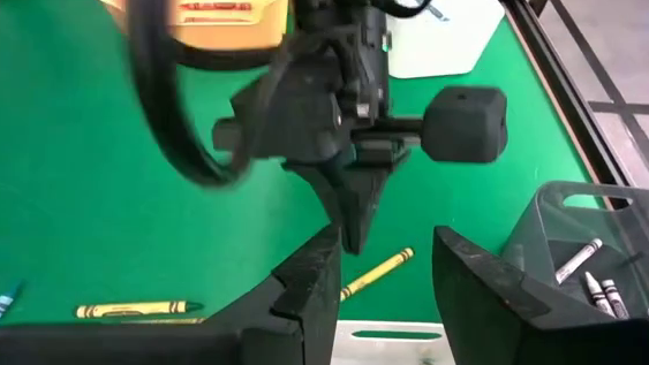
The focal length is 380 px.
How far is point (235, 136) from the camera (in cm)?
23.3
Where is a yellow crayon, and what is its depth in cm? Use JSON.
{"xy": [178, 306], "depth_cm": 28.3}
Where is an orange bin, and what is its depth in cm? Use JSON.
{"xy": [228, 14], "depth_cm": 49.4}
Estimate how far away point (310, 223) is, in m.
0.34
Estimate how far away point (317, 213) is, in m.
0.35
